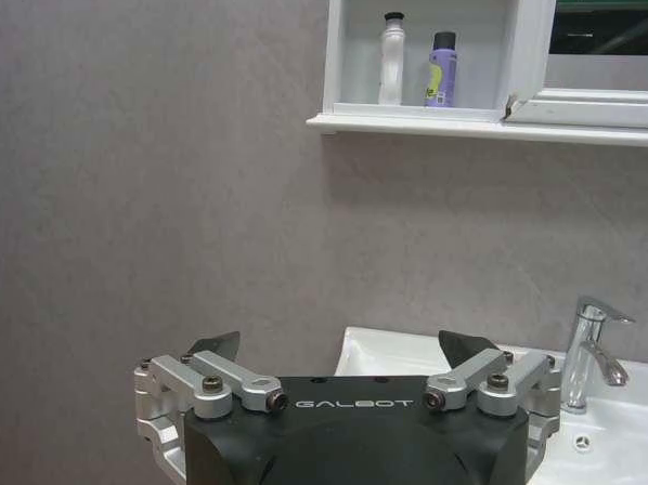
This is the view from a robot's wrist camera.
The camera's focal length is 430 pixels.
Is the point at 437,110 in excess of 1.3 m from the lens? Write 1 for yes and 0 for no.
0
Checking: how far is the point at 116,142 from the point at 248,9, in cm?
around 36.7 cm
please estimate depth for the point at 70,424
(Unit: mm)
around 971 mm
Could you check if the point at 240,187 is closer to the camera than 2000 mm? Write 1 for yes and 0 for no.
1
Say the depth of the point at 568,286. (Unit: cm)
around 74.8 cm
